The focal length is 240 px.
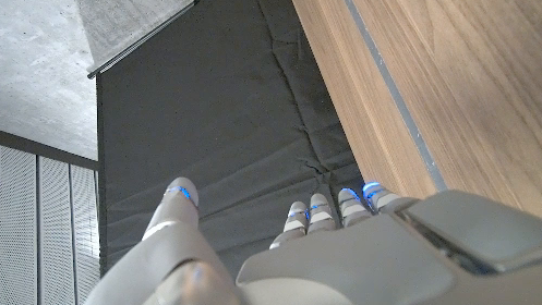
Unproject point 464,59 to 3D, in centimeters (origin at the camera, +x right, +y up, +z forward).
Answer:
(12.8, 5.6, 17.6)

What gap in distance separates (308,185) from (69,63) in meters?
1.120

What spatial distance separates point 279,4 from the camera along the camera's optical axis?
0.793 meters

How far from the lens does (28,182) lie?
1.253m

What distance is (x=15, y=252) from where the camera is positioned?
1.095 meters

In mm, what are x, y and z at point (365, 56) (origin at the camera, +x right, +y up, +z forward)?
(120, 112, 328)

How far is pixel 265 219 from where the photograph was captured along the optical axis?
64.2cm

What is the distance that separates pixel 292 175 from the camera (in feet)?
2.117

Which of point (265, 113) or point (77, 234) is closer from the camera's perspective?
point (265, 113)

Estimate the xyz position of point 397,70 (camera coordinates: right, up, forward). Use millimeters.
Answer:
(127, 76, 262)

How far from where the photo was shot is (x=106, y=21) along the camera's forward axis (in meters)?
0.911

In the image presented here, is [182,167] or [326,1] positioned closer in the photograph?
[326,1]

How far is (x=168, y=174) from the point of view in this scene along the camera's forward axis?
781mm

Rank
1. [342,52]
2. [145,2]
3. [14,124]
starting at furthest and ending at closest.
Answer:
1. [14,124]
2. [145,2]
3. [342,52]

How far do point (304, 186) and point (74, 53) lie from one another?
1076 millimetres

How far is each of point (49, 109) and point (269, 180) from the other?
1271 millimetres

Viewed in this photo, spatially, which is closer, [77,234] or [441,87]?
[441,87]

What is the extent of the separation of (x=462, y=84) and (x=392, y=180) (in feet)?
0.657

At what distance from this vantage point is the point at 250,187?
0.678 m

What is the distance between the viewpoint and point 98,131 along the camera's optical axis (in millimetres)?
958

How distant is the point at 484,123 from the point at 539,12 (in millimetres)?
66

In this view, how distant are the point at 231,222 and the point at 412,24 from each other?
58.0cm

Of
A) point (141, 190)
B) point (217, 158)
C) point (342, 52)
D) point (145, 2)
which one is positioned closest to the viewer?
point (342, 52)
